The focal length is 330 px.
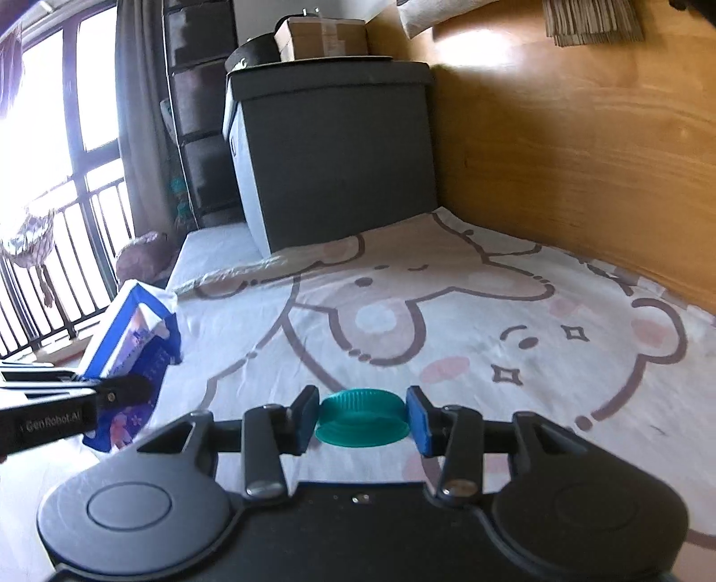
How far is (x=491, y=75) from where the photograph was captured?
1.346ft

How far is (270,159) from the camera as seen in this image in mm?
486

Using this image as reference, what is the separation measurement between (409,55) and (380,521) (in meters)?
0.777

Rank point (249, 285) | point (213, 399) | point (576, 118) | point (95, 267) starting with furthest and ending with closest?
point (95, 267), point (249, 285), point (576, 118), point (213, 399)

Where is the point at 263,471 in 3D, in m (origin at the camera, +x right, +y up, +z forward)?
(-0.022, -0.033, 0.062)

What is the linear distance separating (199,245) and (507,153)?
2.793 feet

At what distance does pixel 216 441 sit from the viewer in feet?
0.280

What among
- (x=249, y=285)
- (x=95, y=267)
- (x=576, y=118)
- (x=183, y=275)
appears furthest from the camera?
(x=95, y=267)

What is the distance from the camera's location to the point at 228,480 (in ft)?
0.633

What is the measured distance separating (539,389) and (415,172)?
0.493 meters

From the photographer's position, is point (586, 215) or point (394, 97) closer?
point (586, 215)

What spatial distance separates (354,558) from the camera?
0.040 m

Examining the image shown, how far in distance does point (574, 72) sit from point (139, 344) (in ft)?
1.772

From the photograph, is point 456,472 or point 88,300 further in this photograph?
point 88,300

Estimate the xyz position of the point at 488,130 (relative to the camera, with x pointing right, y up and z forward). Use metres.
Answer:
(0.205, 0.303, 0.471)

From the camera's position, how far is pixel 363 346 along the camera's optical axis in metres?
0.333

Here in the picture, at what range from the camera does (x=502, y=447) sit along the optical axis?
8.5 centimetres

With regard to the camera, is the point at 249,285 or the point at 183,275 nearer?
the point at 249,285

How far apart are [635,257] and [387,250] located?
392 mm

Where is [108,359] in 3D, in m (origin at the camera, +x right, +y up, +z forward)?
(-0.154, -0.029, 0.154)

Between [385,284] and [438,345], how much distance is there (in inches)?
6.01

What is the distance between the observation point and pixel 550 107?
0.348 meters

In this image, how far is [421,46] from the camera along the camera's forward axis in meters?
0.511
